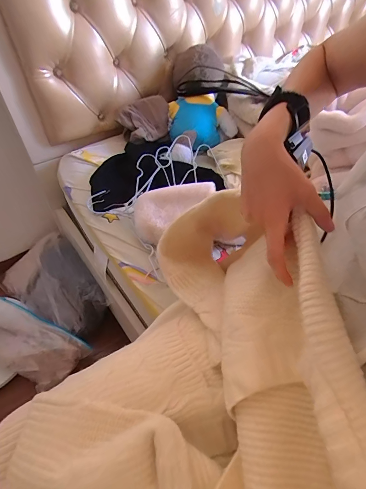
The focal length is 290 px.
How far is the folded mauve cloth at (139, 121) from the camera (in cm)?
83.1
